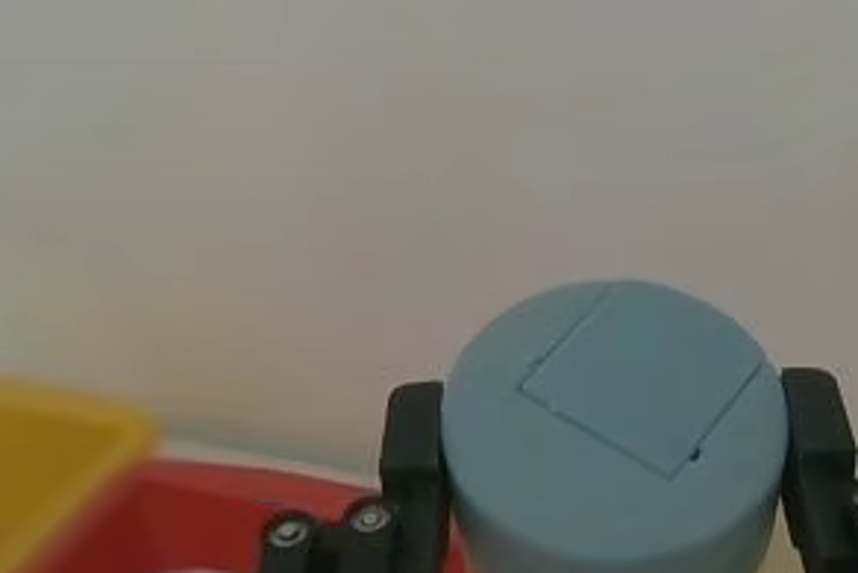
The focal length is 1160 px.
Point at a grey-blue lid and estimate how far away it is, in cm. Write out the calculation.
Position in the image: (606, 456)
Endpoints: (455, 484), (783, 456)
Size in pixels = sqrt((783 - 455)**2 + (484 - 456)**2) = 329 px
Physical size ~ 4.3 cm
Distance from the camera = focal length * physical size / size in pixels = 1160 * 4.3 / 329 = 15.2 cm
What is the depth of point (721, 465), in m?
0.152
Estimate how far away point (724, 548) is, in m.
0.149
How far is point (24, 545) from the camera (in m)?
0.361
